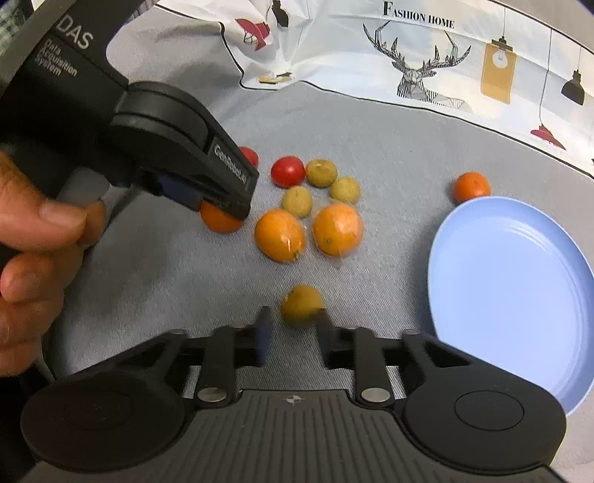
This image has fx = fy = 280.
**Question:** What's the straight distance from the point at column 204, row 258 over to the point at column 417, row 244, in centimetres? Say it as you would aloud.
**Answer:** eighteen centimetres

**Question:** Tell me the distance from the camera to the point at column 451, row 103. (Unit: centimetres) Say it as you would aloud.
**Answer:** thirty-four centimetres

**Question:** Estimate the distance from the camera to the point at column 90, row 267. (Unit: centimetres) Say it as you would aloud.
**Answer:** twenty-three centimetres

